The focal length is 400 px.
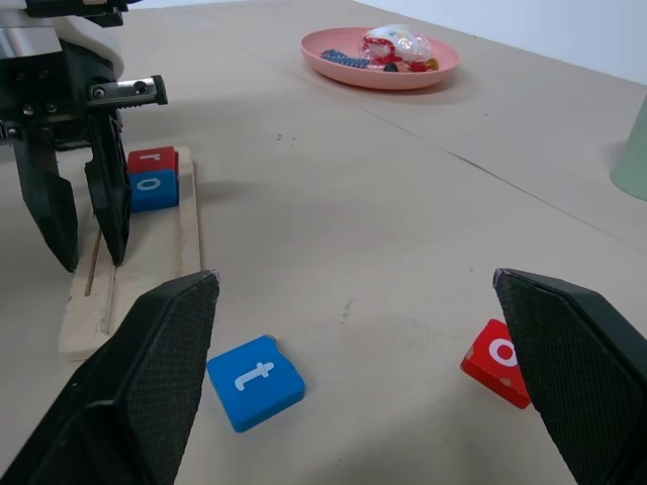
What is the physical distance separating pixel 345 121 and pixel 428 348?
0.782ft

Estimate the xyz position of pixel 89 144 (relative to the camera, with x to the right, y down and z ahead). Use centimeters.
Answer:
(-12.4, -5.3, 21.5)

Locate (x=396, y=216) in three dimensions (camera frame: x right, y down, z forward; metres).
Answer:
(0.048, -0.016, 0.247)

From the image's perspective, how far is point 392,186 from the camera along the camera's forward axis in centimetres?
27.3

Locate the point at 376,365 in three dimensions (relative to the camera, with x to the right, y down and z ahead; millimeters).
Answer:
(24, 51, 166)

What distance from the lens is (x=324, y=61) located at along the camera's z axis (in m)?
0.423

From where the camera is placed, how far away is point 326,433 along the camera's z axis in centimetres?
14.3

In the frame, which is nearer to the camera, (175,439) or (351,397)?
(175,439)

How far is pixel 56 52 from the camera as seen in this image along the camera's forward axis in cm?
17.1

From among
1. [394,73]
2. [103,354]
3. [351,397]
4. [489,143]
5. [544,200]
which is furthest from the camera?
[394,73]

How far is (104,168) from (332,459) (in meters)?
0.167

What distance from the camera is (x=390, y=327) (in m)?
0.181

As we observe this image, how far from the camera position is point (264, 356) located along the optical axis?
15.9 centimetres

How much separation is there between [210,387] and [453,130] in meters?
0.294

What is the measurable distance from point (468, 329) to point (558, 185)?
0.543ft

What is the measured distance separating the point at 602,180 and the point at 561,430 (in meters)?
0.282

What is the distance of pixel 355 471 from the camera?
0.134 meters

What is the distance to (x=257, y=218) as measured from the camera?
238mm

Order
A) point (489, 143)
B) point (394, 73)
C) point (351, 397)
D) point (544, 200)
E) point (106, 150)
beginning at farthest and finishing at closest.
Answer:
1. point (394, 73)
2. point (489, 143)
3. point (544, 200)
4. point (106, 150)
5. point (351, 397)

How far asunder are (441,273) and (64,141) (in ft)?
0.674

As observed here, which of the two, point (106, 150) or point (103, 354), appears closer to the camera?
point (103, 354)

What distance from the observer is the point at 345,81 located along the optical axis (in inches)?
16.65

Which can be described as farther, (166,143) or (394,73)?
(394,73)
